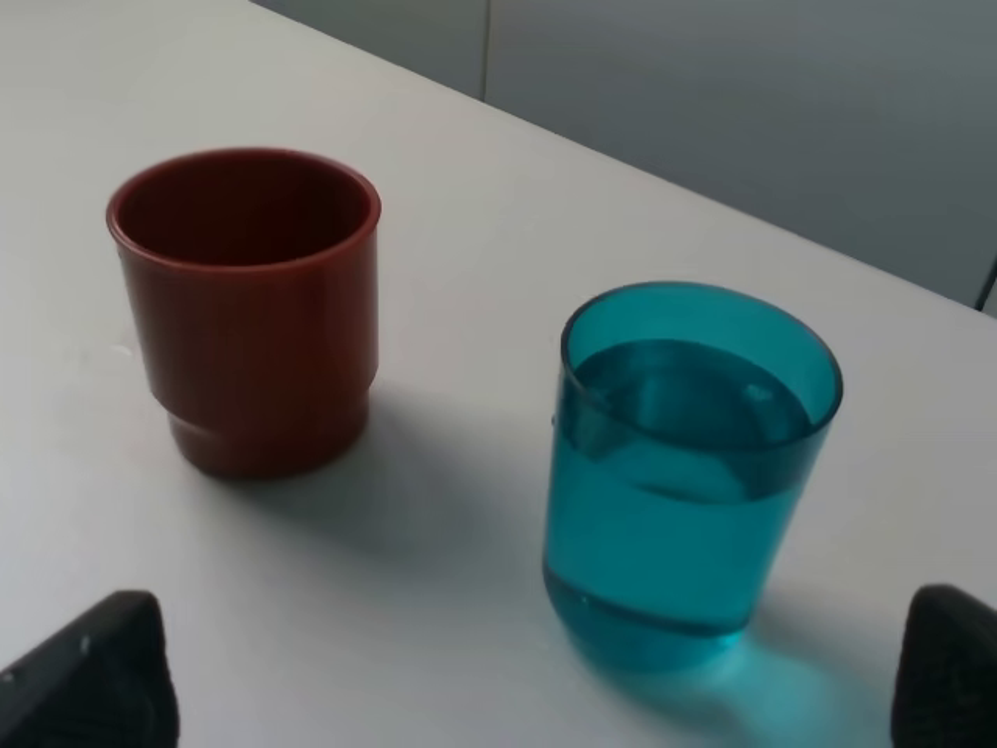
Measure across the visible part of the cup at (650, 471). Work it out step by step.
Physical size ≈ 6.2 cm
Opposite edges: (552, 462), (803, 487)
Apparent size = sqrt((803 - 552)^2 + (487 - 462)^2) = 252 px
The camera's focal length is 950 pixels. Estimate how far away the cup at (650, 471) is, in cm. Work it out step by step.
Depth = focal length * physical size / apparent size = 950 * 6.2 / 252 = 23.4 cm
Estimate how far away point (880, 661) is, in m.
0.282
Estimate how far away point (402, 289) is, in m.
0.406
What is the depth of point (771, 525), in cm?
23.8
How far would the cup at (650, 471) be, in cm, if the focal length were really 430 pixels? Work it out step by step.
Depth = focal length * physical size / apparent size = 430 * 6.2 / 252 = 10.6 cm
